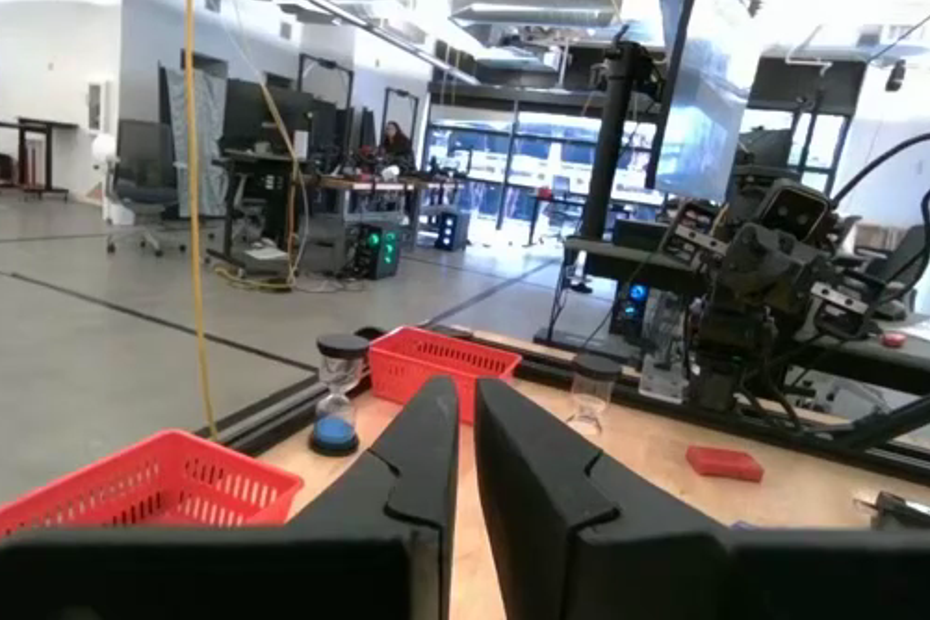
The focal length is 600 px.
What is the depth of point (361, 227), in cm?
470.9
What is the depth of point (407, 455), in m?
0.07
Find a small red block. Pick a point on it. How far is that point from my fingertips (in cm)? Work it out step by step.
Where the fingertips would meet: pixel (463, 397), depth ≈ 11.0 cm
Small red block: pixel (726, 463), depth ≈ 58.5 cm
Ahead = object depth − fingertip depth = 58.5 − 11.0 = 47.5 cm
Right of the fingertips ≈ 30.2 cm
Down from the fingertips ≈ 14.8 cm
Distance = √(ahead² + right² + down²) = √(47.5² + 30.2² + 14.8²) = 58.2 cm
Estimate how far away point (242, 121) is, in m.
4.07
